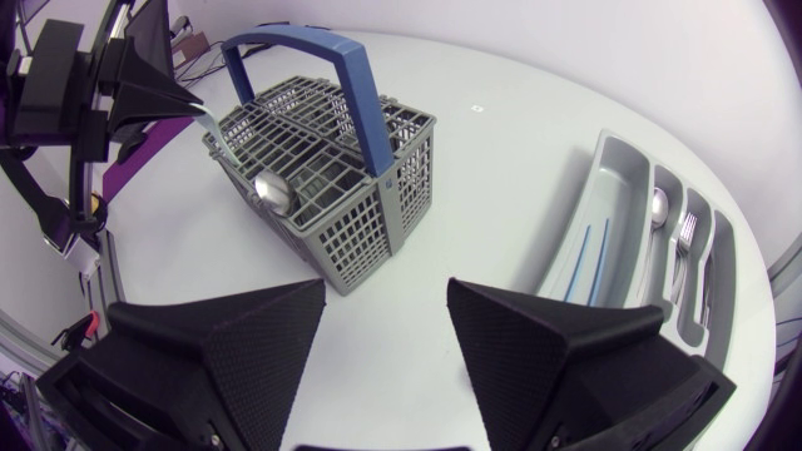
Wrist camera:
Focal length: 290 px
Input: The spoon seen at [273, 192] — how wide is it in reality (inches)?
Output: About 0.8 in
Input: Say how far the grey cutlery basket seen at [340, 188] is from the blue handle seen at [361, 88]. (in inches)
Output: About 2.8 in
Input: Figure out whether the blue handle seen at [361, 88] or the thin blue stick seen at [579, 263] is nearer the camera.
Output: The blue handle
